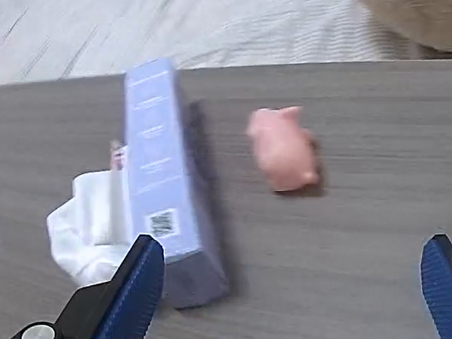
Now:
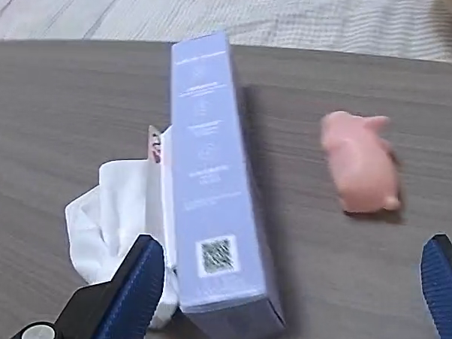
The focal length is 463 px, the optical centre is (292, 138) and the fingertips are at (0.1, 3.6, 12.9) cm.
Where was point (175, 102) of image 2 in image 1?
[129, 116]
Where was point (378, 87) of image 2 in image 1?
[305, 89]
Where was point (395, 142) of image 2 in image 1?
[317, 130]
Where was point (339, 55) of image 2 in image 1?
[270, 67]
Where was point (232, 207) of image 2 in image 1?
[173, 188]
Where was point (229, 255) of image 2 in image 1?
[171, 223]
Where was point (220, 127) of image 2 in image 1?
[163, 129]
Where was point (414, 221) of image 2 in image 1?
[336, 193]
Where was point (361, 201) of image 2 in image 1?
[283, 178]
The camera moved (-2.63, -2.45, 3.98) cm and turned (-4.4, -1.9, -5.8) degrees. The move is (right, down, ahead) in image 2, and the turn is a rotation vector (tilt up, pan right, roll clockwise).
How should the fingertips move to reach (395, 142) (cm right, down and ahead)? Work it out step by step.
Match in image 1: (317, 130)
Lens distortion: small
Corrected for the turn = (317, 130) rotated by (4.4, 1.9, 5.8) degrees = (335, 98)
Shift in x = 335 − 395 = -60 px
Pixels from centre = 335 − 292 = 43 px
Depth = (focal length × move right − pixels from centre × move ahead) / shift = (463 × (-2.63) − 43 × 3.98) / (-60) = (-1217.69 − 171.14) / (-60) = -1388.83 / (-60) = 23.1 cm
Right of the camera = (x − centre x) × depth / focal length = (395 − 292) × 23.1 / 463 = 5.1 cm
Down from the camera = (y − centre y) × depth / focal length = (142 − 138) × 23.1 / 463 = 0.2 cm
From the fingertips = (right, down, depth) − fingertips = (5.1, 0.2, 23.1) − (0.1, 3.6, 12.9) = (5.0, -3.4, 10.2) cm
Between the fingers? no
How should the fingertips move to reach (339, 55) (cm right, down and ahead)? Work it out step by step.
Match in image 1: (270, 67)
Lens distortion: small
Corrected for the turn = (270, 67) rotated by (4.4, 1.9, 5.8) degrees = (294, 29)
Shift in x = 294 − 339 = -45 px
Pixels from centre = 294 − 292 = 2 px
Depth = (focal length × move right − pixels from centre × move ahead) / shift = (463 × (-2.63) − 2 × 3.98) / (-45) = (-1217.69 − 7.96) / (-45) = -1225.65 / (-45) = 27.2 cm
Right of the camera = (x − centre x) × depth / focal length = (339 − 292) × 27.2 / 463 = 2.8 cm
Down from the camera = (y − centre y) × depth / focal length = (55 − 138) × 27.2 / 463 = -4.9 cm
From the fingertips = (right, down, depth) − fingertips = (2.8, -4.9, 27.2) − (0.1, 3.6, 12.9) = (2.7, -8.5, 14.3) cm
Between the fingers? no
